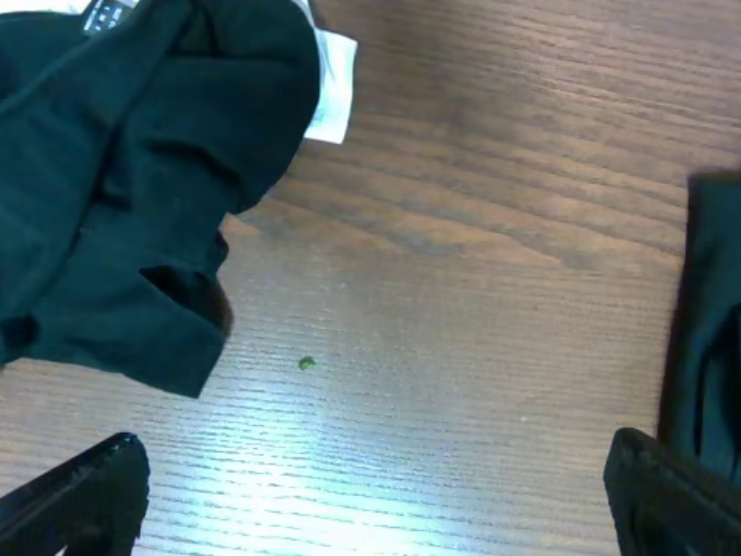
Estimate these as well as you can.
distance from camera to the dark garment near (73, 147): 202 millimetres.
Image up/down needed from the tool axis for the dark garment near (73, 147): Up.
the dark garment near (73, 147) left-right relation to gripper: Left.
